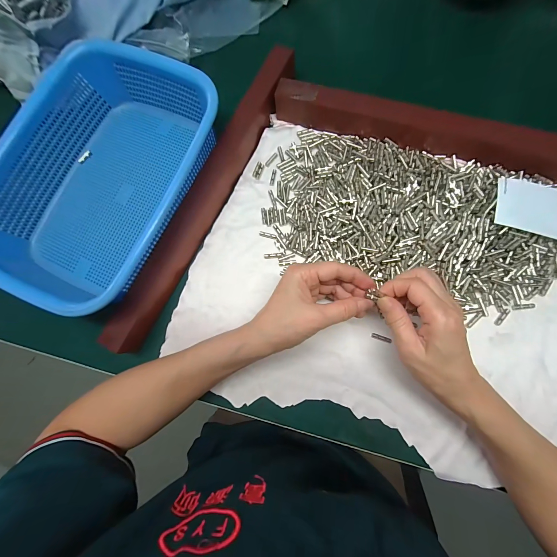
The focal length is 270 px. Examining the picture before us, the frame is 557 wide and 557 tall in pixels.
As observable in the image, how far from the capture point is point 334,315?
22.8 cm

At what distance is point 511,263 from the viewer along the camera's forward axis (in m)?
0.284

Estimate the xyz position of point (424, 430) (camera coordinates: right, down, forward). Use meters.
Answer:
(0.146, 0.152, 0.269)

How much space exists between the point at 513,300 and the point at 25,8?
0.680 meters

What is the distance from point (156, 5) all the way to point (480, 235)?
0.502 meters

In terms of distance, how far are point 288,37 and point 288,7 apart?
0.104 feet

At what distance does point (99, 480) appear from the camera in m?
0.190

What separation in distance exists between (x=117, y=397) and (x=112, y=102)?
1.223 feet

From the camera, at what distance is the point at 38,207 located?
0.335m

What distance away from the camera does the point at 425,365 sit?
222 millimetres

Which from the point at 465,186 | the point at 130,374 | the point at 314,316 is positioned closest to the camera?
the point at 314,316

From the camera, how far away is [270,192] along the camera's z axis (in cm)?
33.1

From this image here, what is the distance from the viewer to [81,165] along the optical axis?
14.14 inches

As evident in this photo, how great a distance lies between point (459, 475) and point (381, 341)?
0.142m

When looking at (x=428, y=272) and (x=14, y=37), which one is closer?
(x=428, y=272)

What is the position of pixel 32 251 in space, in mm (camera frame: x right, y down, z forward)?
(-302, -33, 329)

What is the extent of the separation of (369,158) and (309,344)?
0.228 m

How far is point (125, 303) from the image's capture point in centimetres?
28.1

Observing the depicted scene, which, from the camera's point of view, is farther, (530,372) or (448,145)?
(448,145)

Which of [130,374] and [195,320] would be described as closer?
[130,374]

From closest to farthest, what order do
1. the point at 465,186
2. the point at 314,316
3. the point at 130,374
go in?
1. the point at 314,316
2. the point at 130,374
3. the point at 465,186

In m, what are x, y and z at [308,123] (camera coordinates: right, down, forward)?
(0.037, -0.194, 0.336)

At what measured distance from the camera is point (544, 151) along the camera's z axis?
28.6 cm
